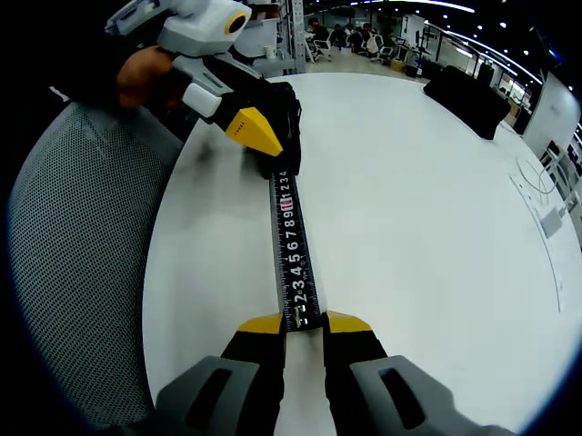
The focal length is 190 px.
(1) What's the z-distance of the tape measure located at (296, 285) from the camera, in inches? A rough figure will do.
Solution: 5 in.
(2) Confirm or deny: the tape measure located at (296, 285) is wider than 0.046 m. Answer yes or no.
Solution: No
